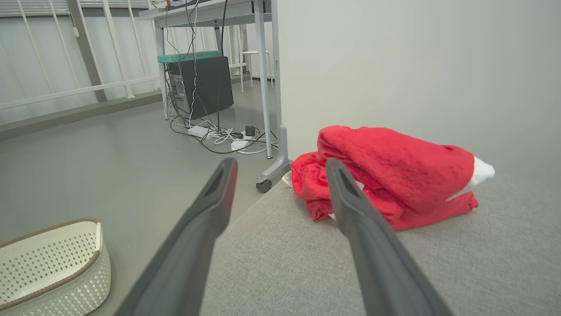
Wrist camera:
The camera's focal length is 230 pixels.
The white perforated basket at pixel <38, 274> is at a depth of 22.6 in.
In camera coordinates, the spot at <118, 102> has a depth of 95.5 in.
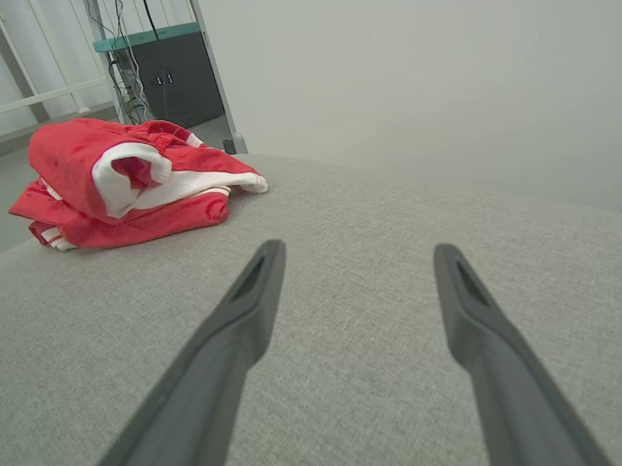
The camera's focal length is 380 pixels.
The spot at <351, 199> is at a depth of 14.7 in.
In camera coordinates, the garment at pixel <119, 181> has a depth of 12.3 in.
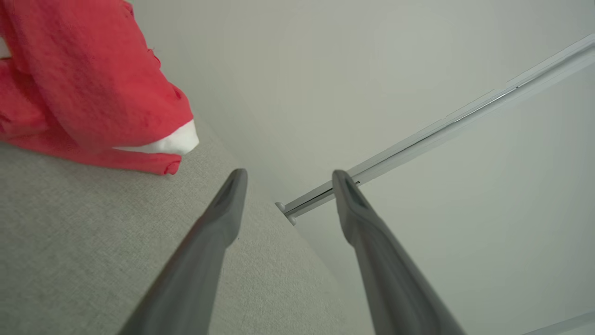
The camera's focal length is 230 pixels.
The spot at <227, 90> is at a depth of 26.0 in.
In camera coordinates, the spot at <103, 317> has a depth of 5.8 in.
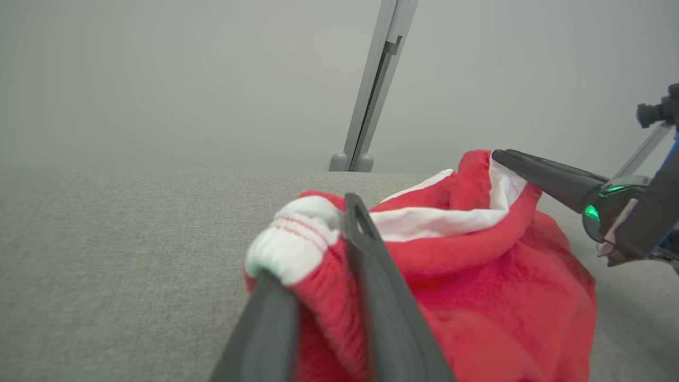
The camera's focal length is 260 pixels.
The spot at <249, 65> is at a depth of 18.0 in.
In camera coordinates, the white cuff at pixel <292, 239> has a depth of 2.8 in.
